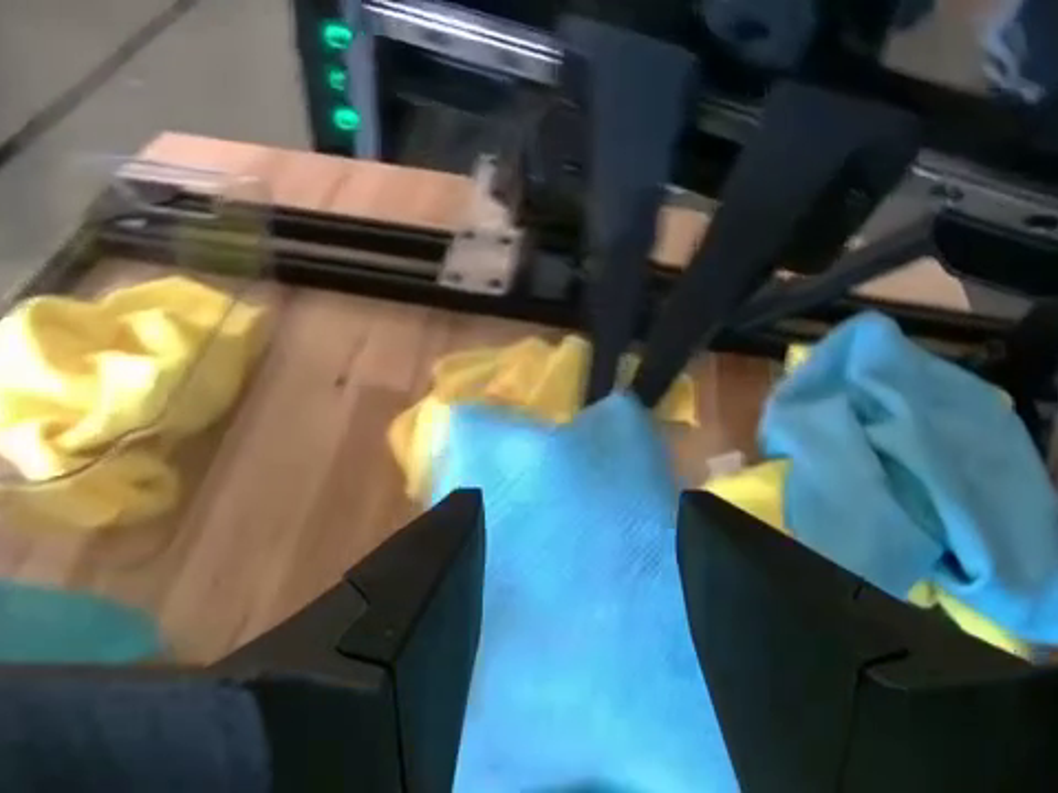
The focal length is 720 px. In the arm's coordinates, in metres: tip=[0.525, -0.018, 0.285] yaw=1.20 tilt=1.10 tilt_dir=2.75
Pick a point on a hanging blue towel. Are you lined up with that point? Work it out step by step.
Hanging blue towel: pixel (574, 549)
Going straight down, the gripper lands at: (580, 577)
Error right in the image ≈ -0.001 m
Error up in the image ≈ 0.005 m
Image right, in the arm's axes = (cos(yaw), sin(yaw)) = (cos(1.20), sin(1.20)) = (0.362, 0.932)
Image up, in the arm's axes = (-sin(yaw), cos(yaw)) = (-0.932, 0.362)
Move = error right × image right + error up × image up = -0.001 × (0.362, 0.932) + 0.005 × (-0.932, 0.362) = (-0.005, 0.001) m
Goal = tip + move = (0.525, -0.018) + (-0.005, 0.001) = (0.520, -0.017) m
Distance to move = √((-0.005)² + 0.001²) = 0.005 m
Lined up (within 0.02 m)? 0.005 < 0.02, so yes
